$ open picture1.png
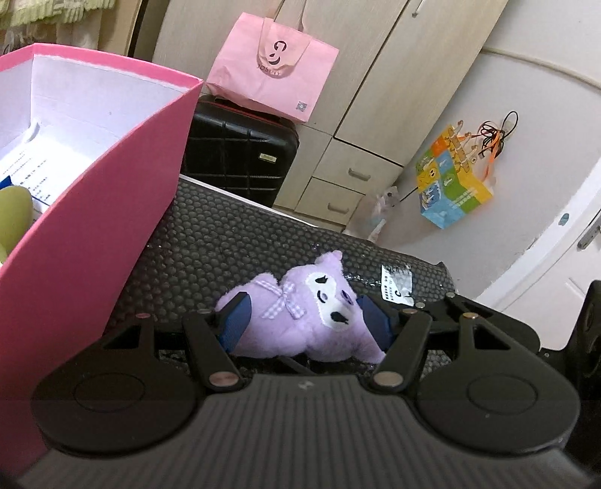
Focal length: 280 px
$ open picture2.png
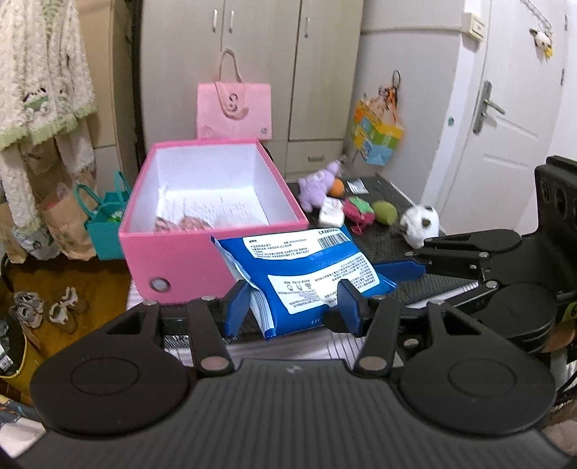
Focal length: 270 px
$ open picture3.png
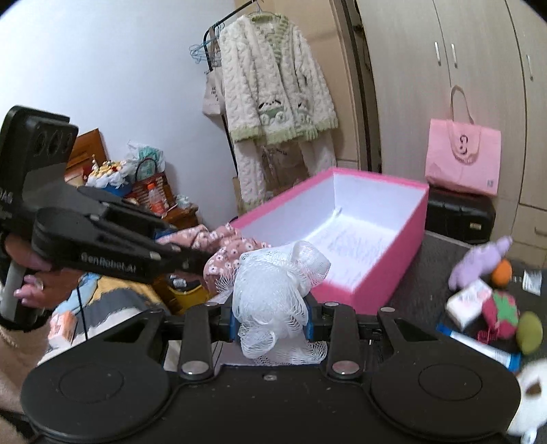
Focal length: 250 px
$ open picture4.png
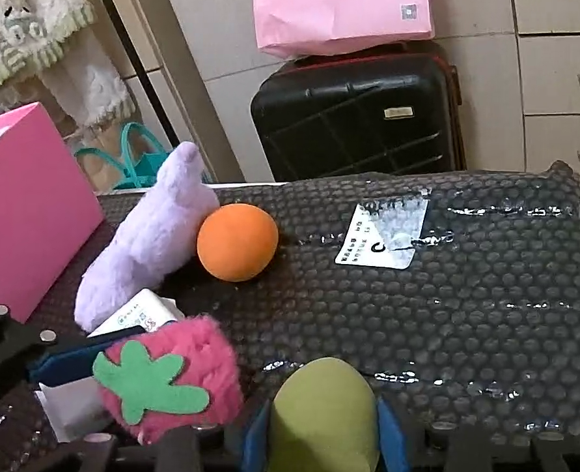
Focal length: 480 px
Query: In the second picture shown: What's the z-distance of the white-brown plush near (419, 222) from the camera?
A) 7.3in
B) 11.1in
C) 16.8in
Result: C)
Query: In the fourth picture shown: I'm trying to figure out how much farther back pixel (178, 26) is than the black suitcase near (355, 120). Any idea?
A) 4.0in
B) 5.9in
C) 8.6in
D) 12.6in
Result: D)
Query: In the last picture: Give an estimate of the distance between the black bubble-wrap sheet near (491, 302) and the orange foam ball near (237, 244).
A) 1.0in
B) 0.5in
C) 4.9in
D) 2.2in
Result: C)
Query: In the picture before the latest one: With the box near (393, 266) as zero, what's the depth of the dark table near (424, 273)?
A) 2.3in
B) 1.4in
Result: A)
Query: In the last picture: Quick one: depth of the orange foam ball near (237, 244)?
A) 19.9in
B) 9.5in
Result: B)
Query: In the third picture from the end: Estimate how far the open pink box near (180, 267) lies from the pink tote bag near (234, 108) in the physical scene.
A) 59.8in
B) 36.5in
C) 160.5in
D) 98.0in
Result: B)
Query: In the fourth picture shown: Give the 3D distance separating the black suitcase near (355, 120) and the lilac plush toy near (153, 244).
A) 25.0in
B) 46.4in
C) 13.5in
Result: A)
